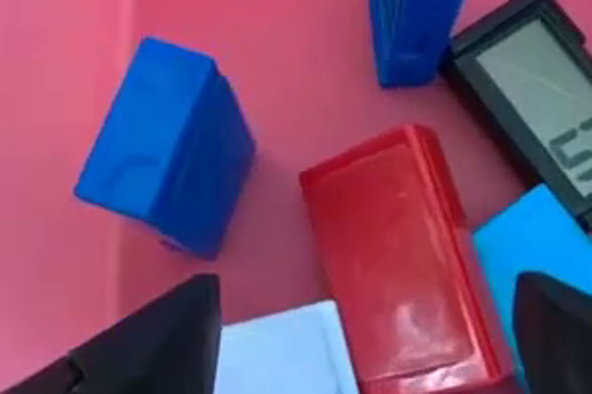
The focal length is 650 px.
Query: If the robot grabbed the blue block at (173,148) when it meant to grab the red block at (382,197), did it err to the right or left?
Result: Left
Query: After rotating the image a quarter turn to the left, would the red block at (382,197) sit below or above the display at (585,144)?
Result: Below
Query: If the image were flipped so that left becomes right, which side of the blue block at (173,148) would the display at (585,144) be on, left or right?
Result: Left
